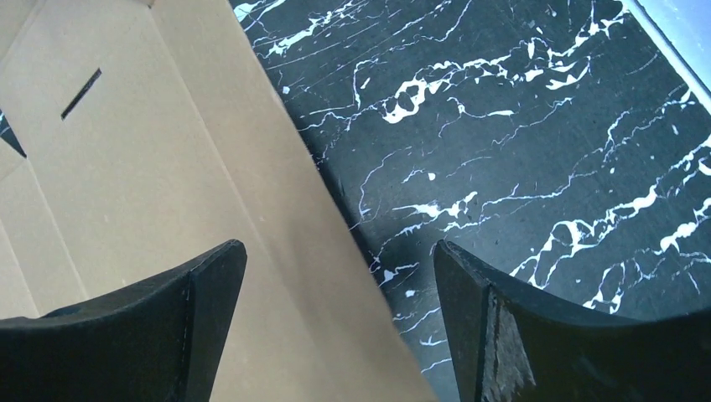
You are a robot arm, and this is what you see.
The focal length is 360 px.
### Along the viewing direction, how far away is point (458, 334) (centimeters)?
It's roughly 11.7 centimeters from the lens.

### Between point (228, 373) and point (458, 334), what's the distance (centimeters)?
Somewhere around 21.2 centimeters.

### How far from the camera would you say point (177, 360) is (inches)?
Roughly 3.6 inches from the viewpoint.

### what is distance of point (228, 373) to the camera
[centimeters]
Approximately 26.5 centimeters.

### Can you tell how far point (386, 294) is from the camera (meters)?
Depth: 0.276 meters.

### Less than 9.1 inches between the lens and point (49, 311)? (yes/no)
No.

